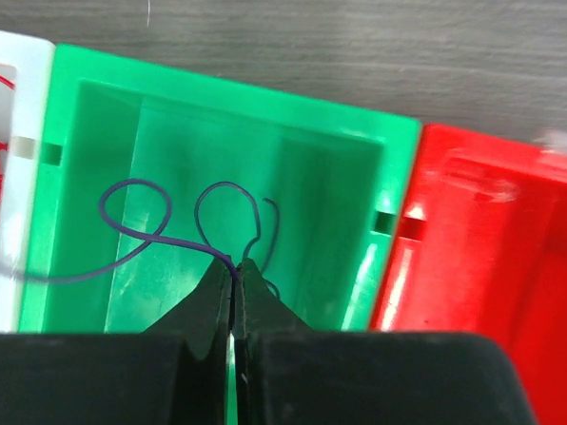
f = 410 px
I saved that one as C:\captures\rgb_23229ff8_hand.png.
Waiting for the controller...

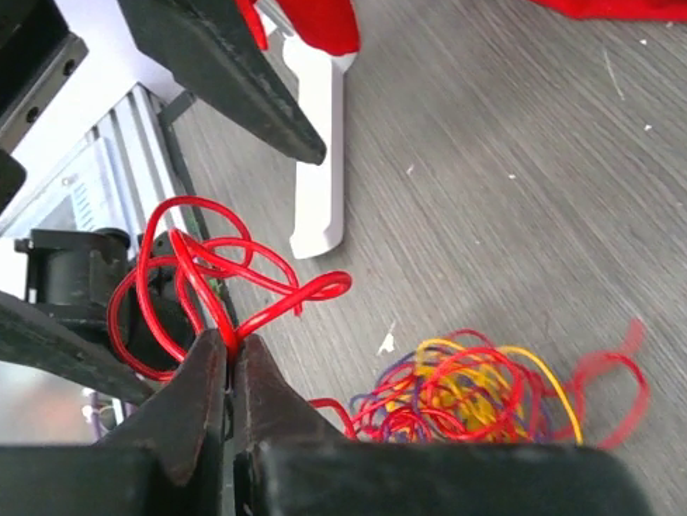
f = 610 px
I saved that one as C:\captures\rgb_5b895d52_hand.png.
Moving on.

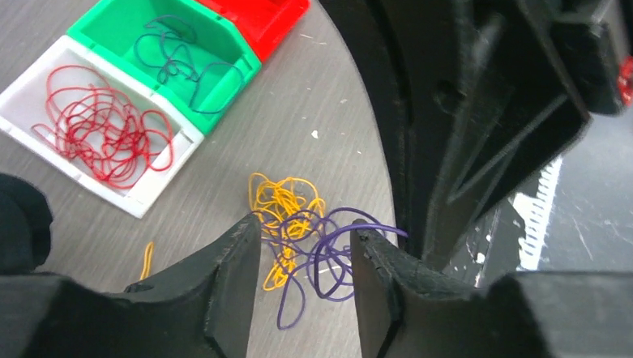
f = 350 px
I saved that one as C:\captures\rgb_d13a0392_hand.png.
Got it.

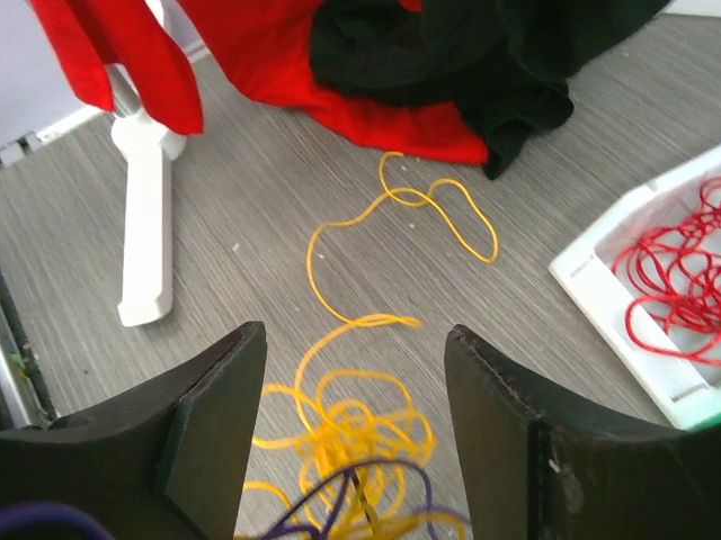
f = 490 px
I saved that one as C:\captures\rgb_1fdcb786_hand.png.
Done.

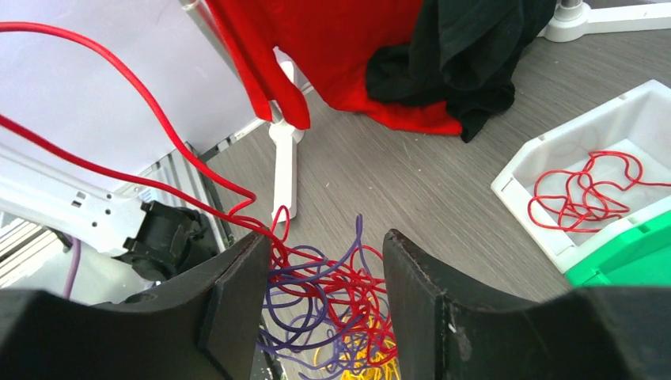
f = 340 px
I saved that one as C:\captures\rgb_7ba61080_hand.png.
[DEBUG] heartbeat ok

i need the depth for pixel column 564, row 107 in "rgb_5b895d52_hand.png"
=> Approximately 39.4 cm.
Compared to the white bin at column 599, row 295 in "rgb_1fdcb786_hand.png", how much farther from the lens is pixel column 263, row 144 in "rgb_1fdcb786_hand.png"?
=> Approximately 13.6 cm.
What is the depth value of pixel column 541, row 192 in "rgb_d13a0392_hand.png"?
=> Approximately 47.9 cm.
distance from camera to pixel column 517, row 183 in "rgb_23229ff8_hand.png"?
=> Approximately 22.1 cm.
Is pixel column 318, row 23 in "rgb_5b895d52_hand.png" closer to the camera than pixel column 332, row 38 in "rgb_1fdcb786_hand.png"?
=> Yes.
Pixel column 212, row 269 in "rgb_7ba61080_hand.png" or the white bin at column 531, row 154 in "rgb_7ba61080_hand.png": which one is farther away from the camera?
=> The white bin at column 531, row 154 in "rgb_7ba61080_hand.png".
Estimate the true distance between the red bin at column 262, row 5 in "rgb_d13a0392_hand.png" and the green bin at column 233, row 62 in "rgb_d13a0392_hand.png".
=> Approximately 11.7 cm.
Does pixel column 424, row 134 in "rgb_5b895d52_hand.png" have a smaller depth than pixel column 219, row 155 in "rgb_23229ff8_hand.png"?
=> No.
